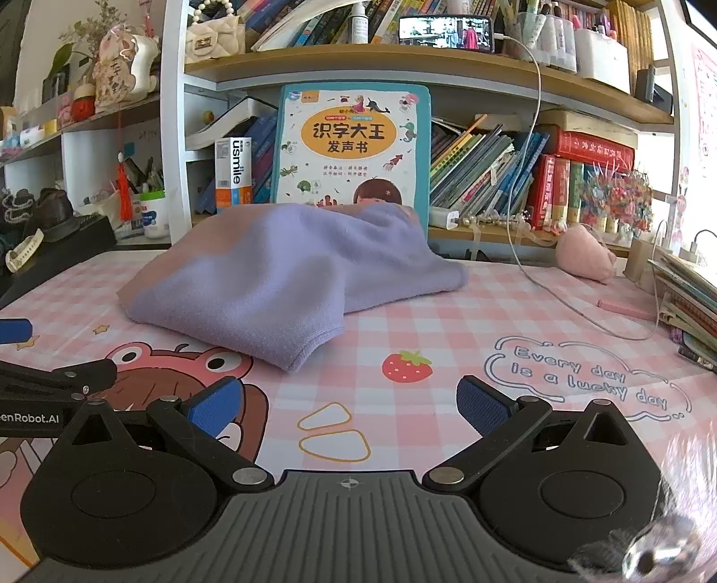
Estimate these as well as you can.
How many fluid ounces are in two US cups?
16 fluid ounces
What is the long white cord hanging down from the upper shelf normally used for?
Charging or powering a device
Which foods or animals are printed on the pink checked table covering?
A strawberry and a frog-like cartoon animal
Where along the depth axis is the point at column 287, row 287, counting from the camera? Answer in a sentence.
The depth is 27.8 cm.
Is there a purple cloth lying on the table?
Yes
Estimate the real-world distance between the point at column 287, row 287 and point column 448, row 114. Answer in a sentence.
The distance is about 52.0 cm.
